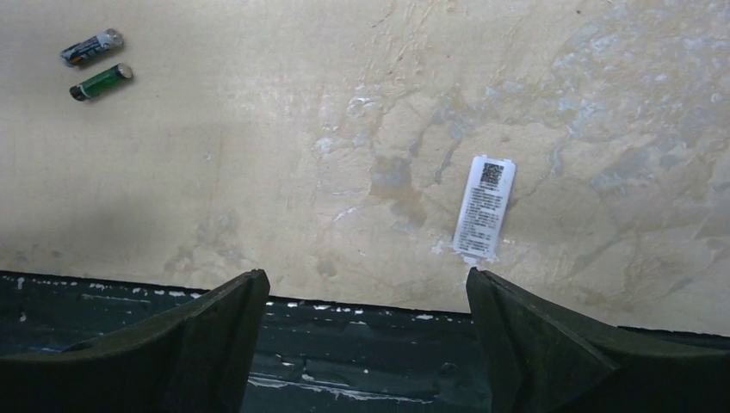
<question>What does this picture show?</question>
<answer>Two dark gripper fingers point toward a worn, stained beige surface with two small battery-like cylinders at the upper left and a white labelled rectangular object on the right.</answer>
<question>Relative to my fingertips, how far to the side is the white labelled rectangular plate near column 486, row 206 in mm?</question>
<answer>right 68</answer>
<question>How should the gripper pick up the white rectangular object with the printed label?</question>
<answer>Grip it gently across its narrow width.</answer>
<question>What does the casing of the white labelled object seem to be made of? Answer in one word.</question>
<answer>Plastic</answer>
